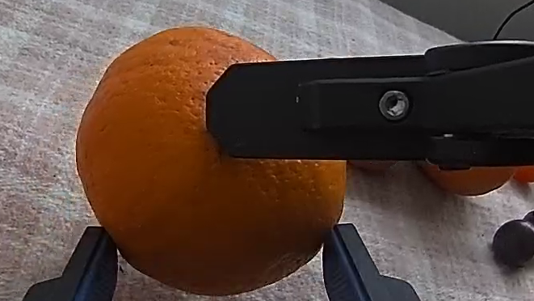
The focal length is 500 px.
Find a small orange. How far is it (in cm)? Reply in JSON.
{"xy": [196, 218], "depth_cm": 10.2}
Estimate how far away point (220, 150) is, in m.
0.103
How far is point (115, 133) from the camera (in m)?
0.110
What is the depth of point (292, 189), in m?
0.106
